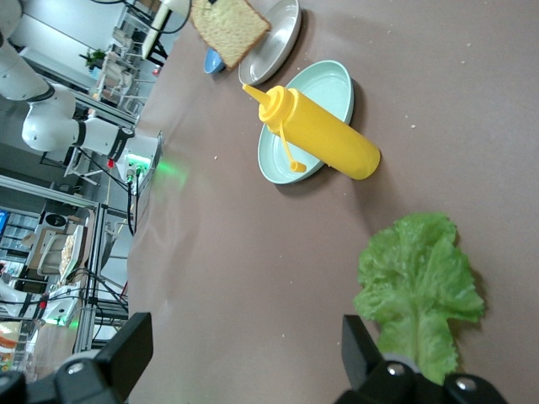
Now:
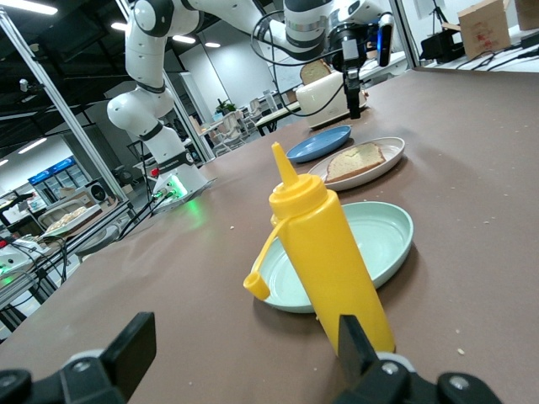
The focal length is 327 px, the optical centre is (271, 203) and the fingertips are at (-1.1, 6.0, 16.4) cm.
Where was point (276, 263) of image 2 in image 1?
[273, 155]
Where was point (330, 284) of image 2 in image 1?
[327, 141]
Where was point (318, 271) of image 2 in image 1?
[317, 139]
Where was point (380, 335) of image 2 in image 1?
[368, 149]
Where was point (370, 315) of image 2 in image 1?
[358, 143]
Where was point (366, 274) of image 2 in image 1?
[340, 121]
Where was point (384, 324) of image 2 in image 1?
[367, 142]
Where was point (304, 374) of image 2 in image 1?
[340, 201]
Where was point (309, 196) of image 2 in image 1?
[284, 102]
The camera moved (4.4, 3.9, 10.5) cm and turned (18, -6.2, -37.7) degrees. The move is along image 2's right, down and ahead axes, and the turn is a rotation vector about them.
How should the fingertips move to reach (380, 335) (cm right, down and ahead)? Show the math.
In image 1: (368, 149)
Lens distortion: small
With the camera's turn undone = (368, 149) rotated by (-18, 6.2, 37.7) degrees = (389, 333)
Parallax in x = 389 - 380 = 9 px, too small to triangulate
Depth by eye ~ 23.0 cm
Right of the camera = (x - centre x) * depth / focal length = (380 - 271) * 23.0 / 327 = 7.7 cm
Down from the camera = (y - centre y) * depth / focal length = (335 - 203) * 23.0 / 327 = 9.3 cm
Offset = (right, down, depth) - fingertips = (7.7, 9.3, 23.0) - (-1.1, 6.0, 16.4) = (8.8, 3.3, 6.6) cm
Between the fingers? no
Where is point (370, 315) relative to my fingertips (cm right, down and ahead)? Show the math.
In image 1: (358, 143)
Lens distortion: small, but there's too little parallax to triangulate reliably
Depth by eye ~ 22.4 cm
Right of the camera = (x - centre x) * depth / focal length = (370 - 271) * 22.4 / 327 = 6.8 cm
Down from the camera = (y - centre y) * depth / focal length = (315 - 203) * 22.4 / 327 = 7.7 cm
Offset = (right, down, depth) - fingertips = (6.8, 7.7, 22.4) - (-1.1, 6.0, 16.4) = (7.9, 1.7, 6.0) cm
Between the fingers? no
